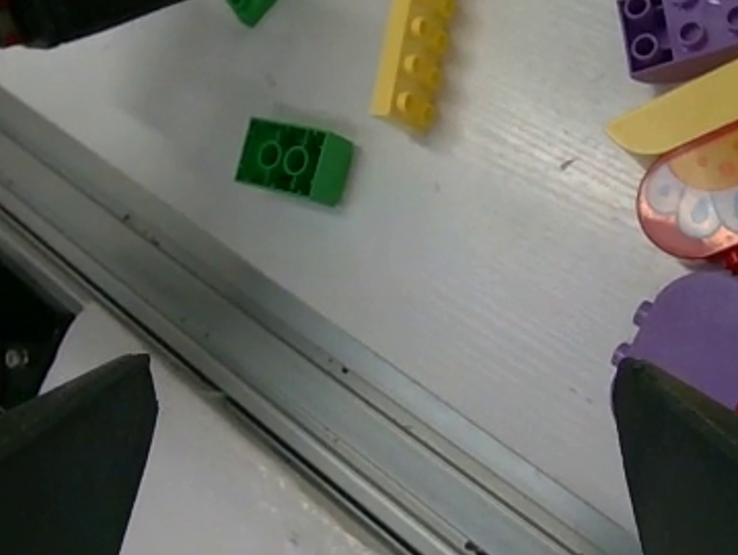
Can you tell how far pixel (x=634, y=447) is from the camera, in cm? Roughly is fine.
14 centimetres
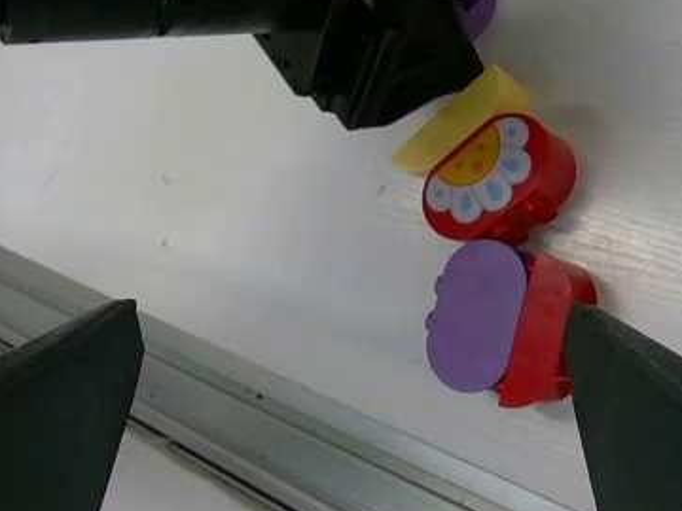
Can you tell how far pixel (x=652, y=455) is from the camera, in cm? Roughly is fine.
10 centimetres
